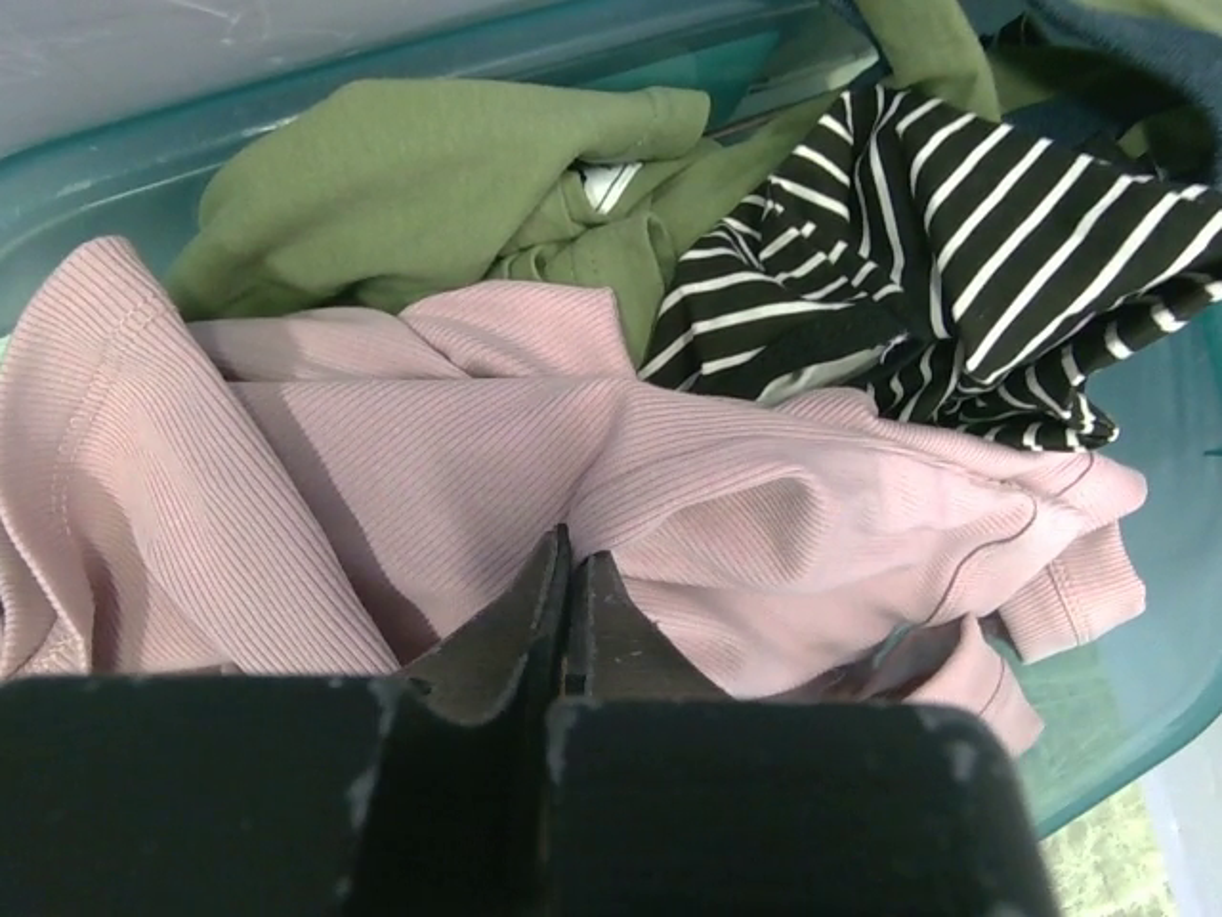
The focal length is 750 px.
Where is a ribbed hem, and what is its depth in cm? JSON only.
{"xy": [1089, 591], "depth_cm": 23.0}
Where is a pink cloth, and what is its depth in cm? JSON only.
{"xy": [302, 491], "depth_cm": 14.5}
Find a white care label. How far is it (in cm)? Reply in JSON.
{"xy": [604, 182], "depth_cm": 18.0}
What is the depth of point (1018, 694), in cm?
22.5
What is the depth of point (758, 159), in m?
0.19
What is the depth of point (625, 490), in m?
0.14
